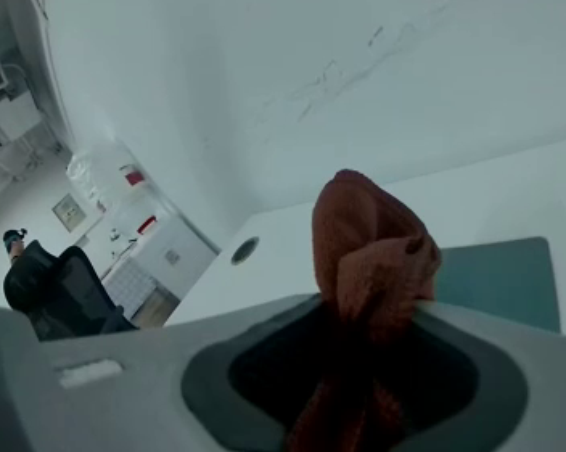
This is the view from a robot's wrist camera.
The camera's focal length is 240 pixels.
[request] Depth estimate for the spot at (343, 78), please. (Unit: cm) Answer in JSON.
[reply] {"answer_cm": 25.8}
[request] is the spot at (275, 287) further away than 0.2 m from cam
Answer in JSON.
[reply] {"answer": true}
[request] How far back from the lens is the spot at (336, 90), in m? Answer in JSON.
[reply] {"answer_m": 0.276}
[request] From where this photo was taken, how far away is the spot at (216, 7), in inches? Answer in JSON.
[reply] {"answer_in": 11.3}
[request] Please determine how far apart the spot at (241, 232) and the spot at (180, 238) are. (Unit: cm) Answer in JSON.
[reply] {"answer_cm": 77.5}
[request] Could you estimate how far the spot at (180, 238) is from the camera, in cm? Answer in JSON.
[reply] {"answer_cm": 123.9}
